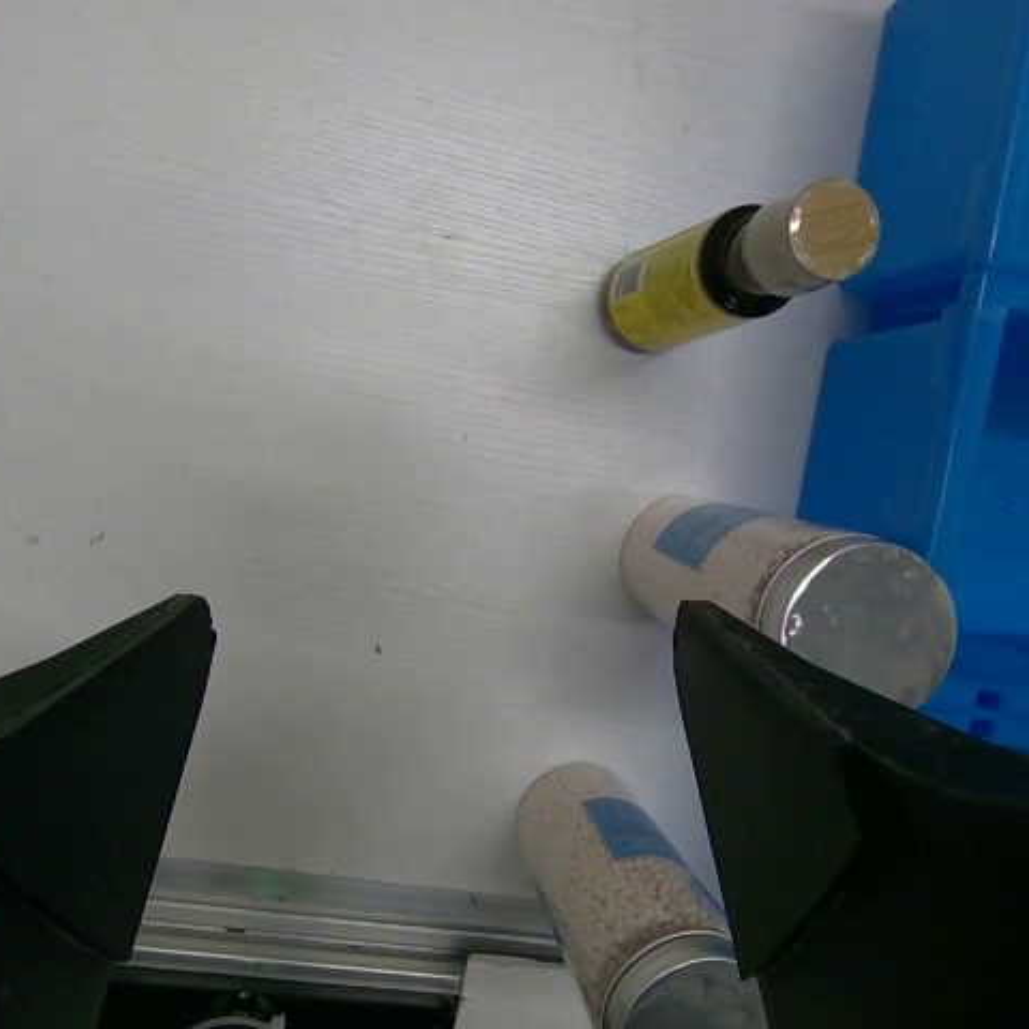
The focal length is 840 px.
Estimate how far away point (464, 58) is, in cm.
35.5
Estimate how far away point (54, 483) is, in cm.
35.4
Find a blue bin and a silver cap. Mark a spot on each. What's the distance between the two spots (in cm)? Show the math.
Blue bin: at (1015, 155), depth ≈ 27.8 cm
Silver cap: at (858, 605), depth ≈ 24.6 cm
Offset in the image plane ≈ 16.2 cm
Depth offset = 27.8 - 24.6 = 3.2 cm
Total distance = sqrt(offset in the image plane^2 + depth offset^2) = sqrt(16.2^2 + 3.2^2) = 16.5 cm
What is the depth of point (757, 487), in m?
0.395
